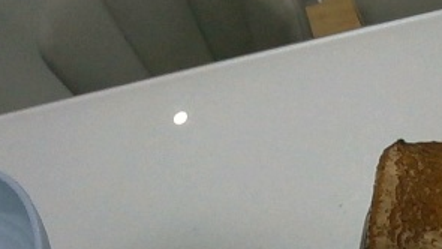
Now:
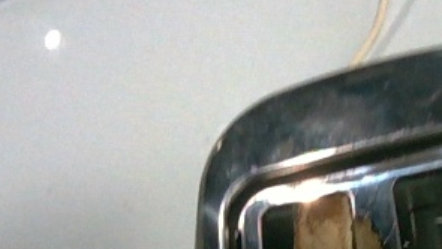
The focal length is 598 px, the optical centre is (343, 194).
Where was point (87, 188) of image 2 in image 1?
[229, 234]
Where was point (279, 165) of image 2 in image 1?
hidden
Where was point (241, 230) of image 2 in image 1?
out of view
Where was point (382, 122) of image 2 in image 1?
out of view
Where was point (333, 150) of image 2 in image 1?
out of view
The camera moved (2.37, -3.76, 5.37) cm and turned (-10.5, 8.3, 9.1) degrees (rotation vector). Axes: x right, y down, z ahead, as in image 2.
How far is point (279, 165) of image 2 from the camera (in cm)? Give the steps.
Same point in image 1: hidden, so can't triangulate
Depth ≈ 23.3 cm
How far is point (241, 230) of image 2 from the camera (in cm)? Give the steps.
Same point in image 1: out of view, so can't triangulate
Depth ≈ 22.9 cm
